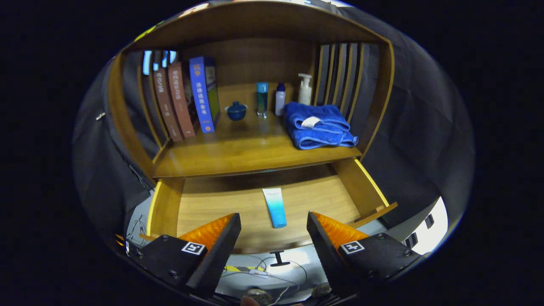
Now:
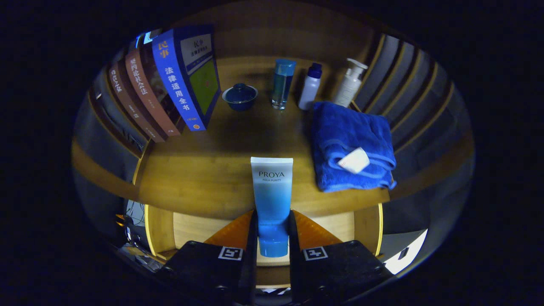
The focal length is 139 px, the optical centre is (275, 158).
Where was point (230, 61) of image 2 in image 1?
[227, 89]
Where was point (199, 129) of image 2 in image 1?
[210, 131]
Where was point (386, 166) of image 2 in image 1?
[341, 127]
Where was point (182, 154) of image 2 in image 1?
[198, 143]
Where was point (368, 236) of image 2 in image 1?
[365, 193]
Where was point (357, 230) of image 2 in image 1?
[354, 195]
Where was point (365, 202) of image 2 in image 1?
[338, 155]
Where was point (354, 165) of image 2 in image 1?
[310, 122]
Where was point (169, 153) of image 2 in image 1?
[187, 144]
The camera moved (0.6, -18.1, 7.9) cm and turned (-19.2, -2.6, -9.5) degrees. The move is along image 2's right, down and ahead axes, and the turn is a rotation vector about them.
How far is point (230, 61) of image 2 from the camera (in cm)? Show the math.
Same point in image 1: (227, 89)
Lens distortion: too large to triangulate
Depth: about 23.8 cm
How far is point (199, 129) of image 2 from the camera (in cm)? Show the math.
Same point in image 1: (210, 131)
Lens distortion: too large to triangulate
Depth: about 26.0 cm
